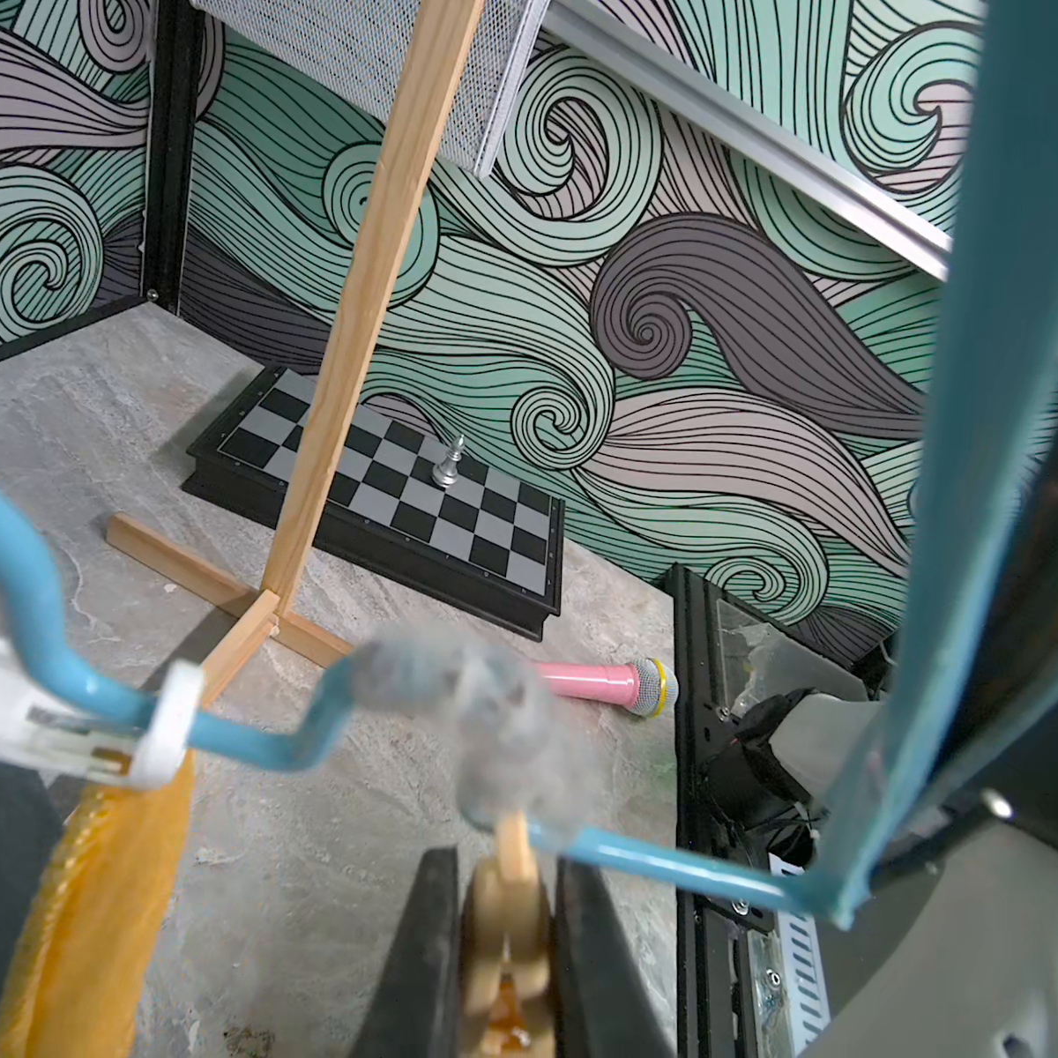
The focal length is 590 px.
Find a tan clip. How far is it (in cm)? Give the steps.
Pixel: (510, 926)
Edge pixels: (462, 935), (552, 937)
Span in pixels = sqrt((552 - 462)^2 + (937 - 935)^2) = 90 px
Physical span: about 1.1 cm
Distance from the camera = focal length * physical span / span in pixels = 590 * 1.1 / 90 = 7.2 cm
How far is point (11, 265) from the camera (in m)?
0.55
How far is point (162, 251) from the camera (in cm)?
70.4
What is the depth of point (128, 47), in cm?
56.5
